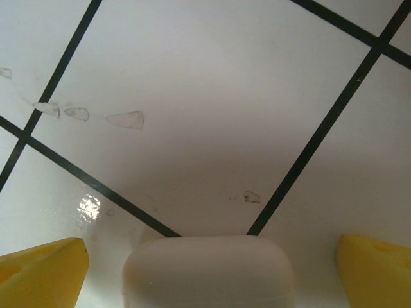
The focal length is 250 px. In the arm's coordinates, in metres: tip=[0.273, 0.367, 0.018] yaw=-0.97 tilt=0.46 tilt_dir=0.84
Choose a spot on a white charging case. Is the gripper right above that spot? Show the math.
White charging case: pixel (209, 277)
Going straight down, the gripper lands at: (210, 250)
Error right in the image ~ 0.000 m
Error up in the image ~ -0.006 m
Image right, in the arm's axes = (cos(yaw), sin(yaw)) = (cos(-0.97), sin(-0.97)) = (0.565, -0.825)
Image up, in the arm's axes = (-sin(yaw), cos(yaw)) = (0.825, 0.565)
Move = error right * image right + error up * image up = 0.000 * (0.565, -0.825) + (-0.006) * (0.825, 0.565) = (-0.005, -0.003) m
Goal = tip + move = (0.273, 0.367) + (-0.005, -0.003) = (0.268, 0.364) m
Distance to move = sqrt((-0.005)**2 + (-0.003)**2) = 0.006 m
Lined up (within 0.02 m)? 0.006 < 0.02, so yes
